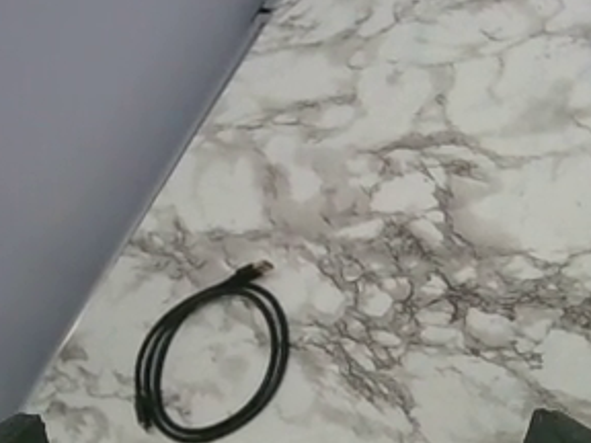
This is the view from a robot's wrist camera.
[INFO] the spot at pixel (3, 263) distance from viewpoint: 74.7 cm.
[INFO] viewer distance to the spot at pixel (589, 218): 54.9 cm.
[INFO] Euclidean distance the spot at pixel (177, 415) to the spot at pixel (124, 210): 28.0 cm.
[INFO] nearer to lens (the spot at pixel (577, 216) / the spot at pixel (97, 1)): The spot at pixel (577, 216).
